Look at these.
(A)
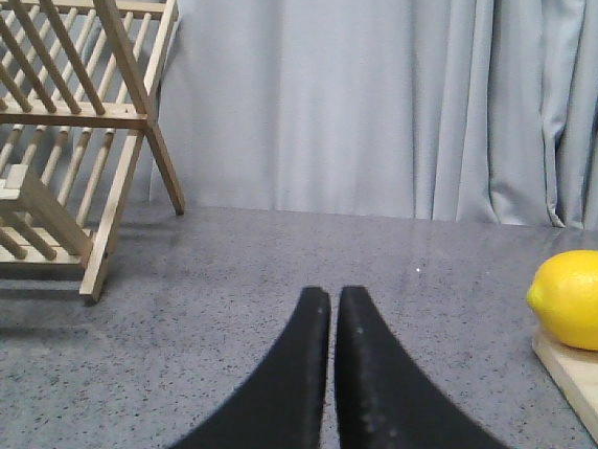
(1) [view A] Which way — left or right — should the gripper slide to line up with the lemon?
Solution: right
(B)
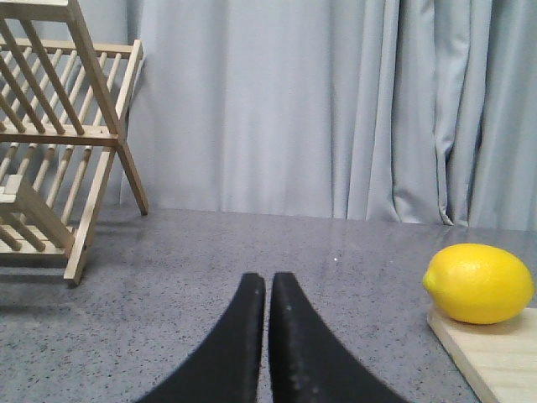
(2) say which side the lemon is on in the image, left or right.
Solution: right
